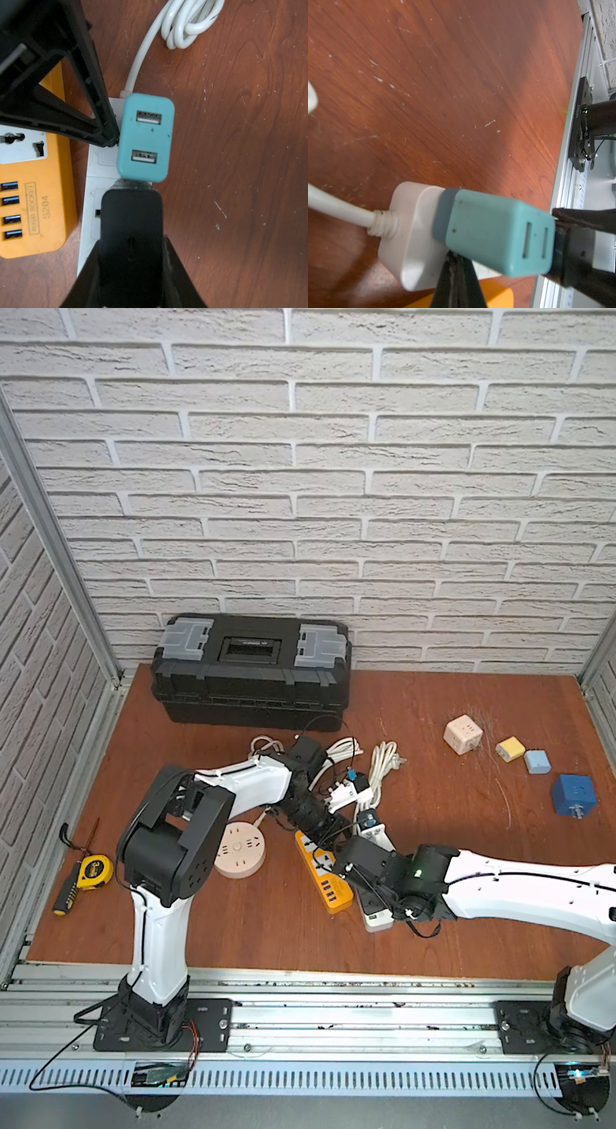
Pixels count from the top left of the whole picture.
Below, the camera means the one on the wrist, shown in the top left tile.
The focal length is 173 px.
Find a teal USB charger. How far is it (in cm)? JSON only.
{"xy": [145, 137], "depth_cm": 8.5}
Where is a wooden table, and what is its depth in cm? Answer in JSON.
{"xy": [268, 159], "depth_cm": 17.2}
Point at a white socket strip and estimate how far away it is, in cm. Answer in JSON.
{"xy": [92, 170], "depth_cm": 12.5}
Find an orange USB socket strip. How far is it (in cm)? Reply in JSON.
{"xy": [29, 186], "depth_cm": 12.1}
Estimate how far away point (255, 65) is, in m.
0.176
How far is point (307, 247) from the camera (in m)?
0.173
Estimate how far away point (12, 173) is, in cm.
12.1
